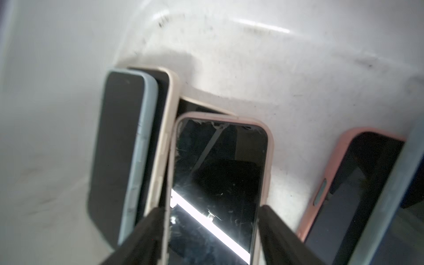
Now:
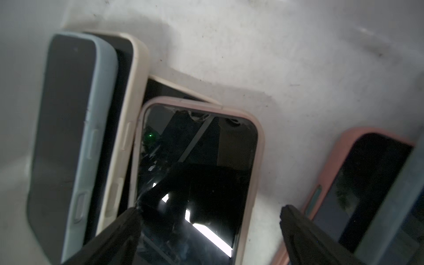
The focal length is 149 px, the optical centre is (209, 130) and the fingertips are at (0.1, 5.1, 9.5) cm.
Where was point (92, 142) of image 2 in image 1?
[142, 148]
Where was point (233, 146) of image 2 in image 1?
[248, 145]
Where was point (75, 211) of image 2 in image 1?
[129, 202]
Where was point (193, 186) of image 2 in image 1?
[216, 180]
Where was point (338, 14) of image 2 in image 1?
[330, 37]
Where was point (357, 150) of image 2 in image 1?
[355, 147]
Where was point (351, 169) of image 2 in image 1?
[352, 163]
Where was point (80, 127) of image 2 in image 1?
[132, 138]
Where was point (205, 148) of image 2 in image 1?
[224, 148]
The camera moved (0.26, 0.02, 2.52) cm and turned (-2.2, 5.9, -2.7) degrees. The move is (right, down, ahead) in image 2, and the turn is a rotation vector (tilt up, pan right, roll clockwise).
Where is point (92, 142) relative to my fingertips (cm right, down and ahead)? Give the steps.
Match in image 1: (142, 148)
Lens distortion: small
Without the rotation = (142, 148) rotated by (2.2, -5.9, 2.7) degrees = (122, 139)
Disparity in x = 122 - 92 = 30 px
Pixels from centre = 122 - 209 = -87 px
Depth = (focal length * move right - pixels from centre * move ahead) / disparity = (149 * 0.26 - (-87) * 2.52) / 30 = (38.74 - (-219.24)) / 30 = 257.98 / 30 = 8.6 cm
Right of the camera = (x - centre x) * depth / focal length = (92 - 209) * 8.6 / 149 = -6.8 cm
Down from the camera = (y - centre y) * depth / focal length = (142 - 130) * 8.6 / 149 = 0.7 cm
From the fingertips = (right, down, depth) - fingertips = (-6.8, 0.7, 8.6) - (0.1, 5.1, 9.5) = (-6.9, -4.4, -0.9) cm
Is that point where the fingertips would close? no
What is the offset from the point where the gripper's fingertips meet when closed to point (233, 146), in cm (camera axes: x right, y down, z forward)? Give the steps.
Match in image 1: (248, 145)
Lens distortion: small
Without the rotation = (248, 145) rotated by (2.2, -5.9, 2.7) degrees = (231, 140)
Disparity in y = 140 - 146 = -6 px, too small to triangulate
Depth by eye ≈ 9.6 cm
Right of the camera = (x - centre x) * depth / focal length = (233 - 209) * 9.6 / 149 = 1.5 cm
Down from the camera = (y - centre y) * depth / focal length = (146 - 130) * 9.6 / 149 = 1.0 cm
From the fingertips = (right, down, depth) - fingertips = (1.5, 1.0, 9.6) - (0.1, 5.1, 9.5) = (1.4, -4.1, 0.1) cm
Is that point where the fingertips would close? no
